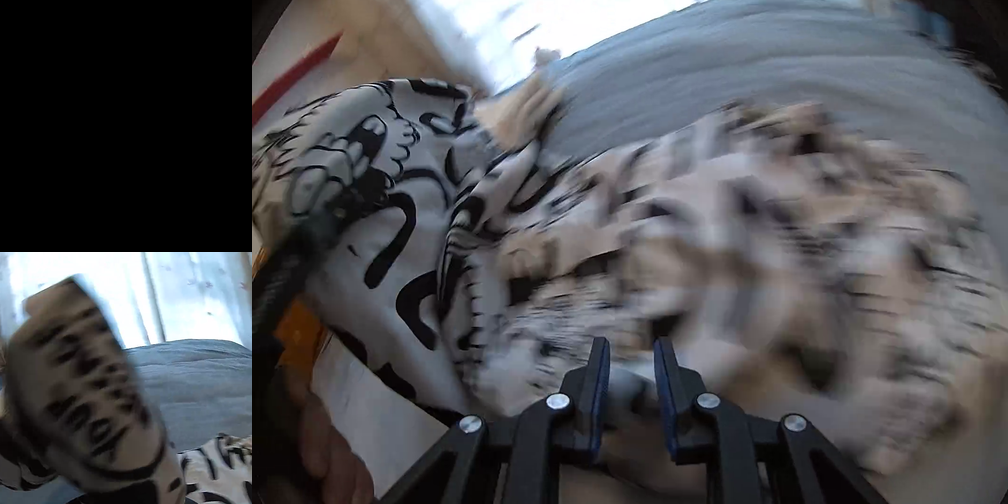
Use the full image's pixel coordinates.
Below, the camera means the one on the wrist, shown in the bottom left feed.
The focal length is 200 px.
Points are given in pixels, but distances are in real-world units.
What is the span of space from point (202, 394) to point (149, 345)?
702 millimetres

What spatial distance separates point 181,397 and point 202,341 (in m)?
0.69

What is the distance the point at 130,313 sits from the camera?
1195 millimetres

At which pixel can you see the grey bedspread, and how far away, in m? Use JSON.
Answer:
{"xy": [209, 387], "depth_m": 0.572}

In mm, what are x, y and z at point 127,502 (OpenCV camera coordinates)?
(0, 41, 55)

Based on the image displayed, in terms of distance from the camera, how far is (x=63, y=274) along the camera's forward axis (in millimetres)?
1135

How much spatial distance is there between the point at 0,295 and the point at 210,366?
133.7 centimetres

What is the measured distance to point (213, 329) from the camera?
1.21 meters

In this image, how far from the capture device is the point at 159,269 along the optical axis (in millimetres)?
1070

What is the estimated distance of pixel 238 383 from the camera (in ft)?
1.90

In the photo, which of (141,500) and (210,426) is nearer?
(141,500)

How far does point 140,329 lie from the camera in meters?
1.23

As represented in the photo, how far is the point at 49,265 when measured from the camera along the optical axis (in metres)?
1.11

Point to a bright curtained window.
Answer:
(97, 260)

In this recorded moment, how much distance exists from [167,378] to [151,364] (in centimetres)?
19.1

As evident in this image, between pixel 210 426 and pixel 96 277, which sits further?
pixel 96 277

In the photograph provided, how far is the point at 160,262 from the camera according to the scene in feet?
3.48

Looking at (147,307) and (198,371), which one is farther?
(147,307)

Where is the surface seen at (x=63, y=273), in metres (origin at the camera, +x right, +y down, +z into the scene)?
(-0.405, -0.714, 1.133)
